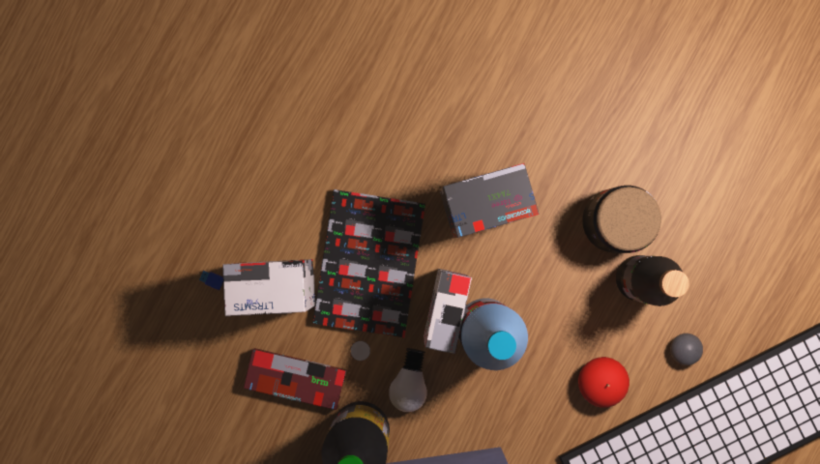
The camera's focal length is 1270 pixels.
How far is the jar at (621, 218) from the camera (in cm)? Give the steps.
Real span ≈ 8.1 cm
Edge pixels: (621, 186), (621, 252)
Apparent span = 252 − 186 = 66 px
Distance = focal length × real span ÷ apparent span = 1270 × 8.1 ÷ 66 = 155.9 cm
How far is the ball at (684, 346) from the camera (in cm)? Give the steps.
Real span ≈ 4.0 cm
Edge pixels: (675, 337), (698, 360)
Apparent span = √((698 − 675)² + (360 − 337)²) = 33 px
Distance = focal length × real span ÷ apparent span = 1270 × 4.0 ÷ 33 = 153.9 cm
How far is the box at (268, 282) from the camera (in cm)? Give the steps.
Real span ≈ 6.0 cm
Edge pixels: (267, 261), (270, 312)
Apparent span = √((270 − 267)² + (312 − 261)²) = 51 px
Distance = focal length × real span ÷ apparent span = 1270 × 6.0 ÷ 51 = 149.4 cm
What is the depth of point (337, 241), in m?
1.64
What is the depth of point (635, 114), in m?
1.66
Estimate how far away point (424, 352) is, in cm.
162.7
